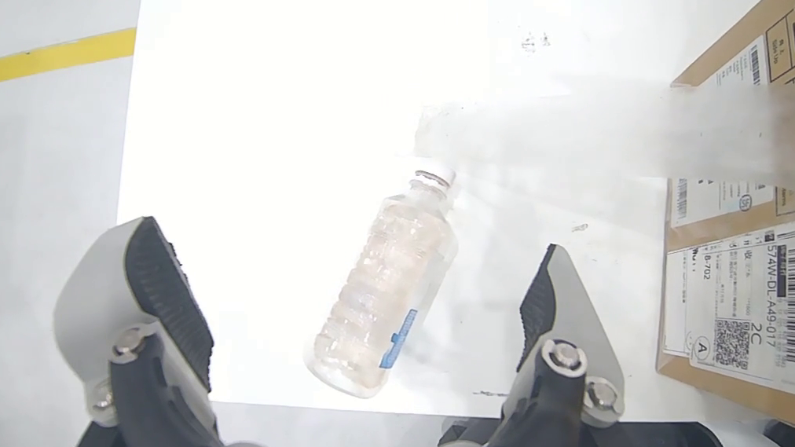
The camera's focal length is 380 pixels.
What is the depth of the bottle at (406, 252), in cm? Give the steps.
Physical span ≈ 17.7 cm
Opposite edges: (339, 389), (448, 169)
Span in the image = sqrt((448 - 339)^2 + (389 - 169)^2) = 246 px
Depth = focal length * physical span / span in the image = 380 * 17.7 / 246 = 27.3 cm
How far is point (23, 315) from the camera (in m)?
1.084
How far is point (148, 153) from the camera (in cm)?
38.2
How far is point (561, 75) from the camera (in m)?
0.317
